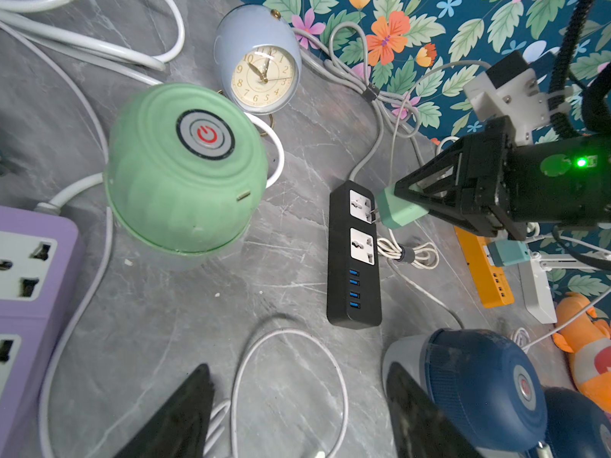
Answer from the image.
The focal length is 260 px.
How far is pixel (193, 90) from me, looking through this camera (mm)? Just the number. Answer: 137
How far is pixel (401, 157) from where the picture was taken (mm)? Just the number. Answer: 474
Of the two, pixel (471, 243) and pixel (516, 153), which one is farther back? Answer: pixel (471, 243)
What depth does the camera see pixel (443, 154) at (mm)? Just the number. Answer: 234
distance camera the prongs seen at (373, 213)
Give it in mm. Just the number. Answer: 315
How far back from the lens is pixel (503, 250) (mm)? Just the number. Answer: 434
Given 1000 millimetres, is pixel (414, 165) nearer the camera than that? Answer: yes
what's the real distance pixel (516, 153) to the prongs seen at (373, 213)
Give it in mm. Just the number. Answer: 147
